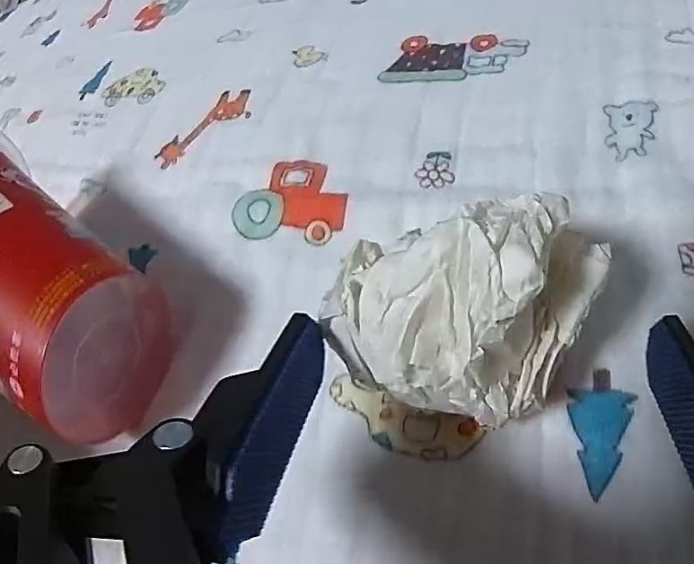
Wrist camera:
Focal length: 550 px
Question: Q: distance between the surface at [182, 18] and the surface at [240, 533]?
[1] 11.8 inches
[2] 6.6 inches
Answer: 1

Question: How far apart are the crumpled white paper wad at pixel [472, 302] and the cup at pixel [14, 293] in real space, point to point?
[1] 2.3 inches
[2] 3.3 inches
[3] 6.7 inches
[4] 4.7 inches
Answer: 4

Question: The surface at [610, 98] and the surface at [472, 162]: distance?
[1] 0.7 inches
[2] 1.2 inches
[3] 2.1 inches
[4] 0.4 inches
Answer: 3

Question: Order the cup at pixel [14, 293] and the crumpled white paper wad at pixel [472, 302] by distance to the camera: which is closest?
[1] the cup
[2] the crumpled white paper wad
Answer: 2

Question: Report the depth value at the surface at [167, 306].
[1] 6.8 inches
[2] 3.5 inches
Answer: 1

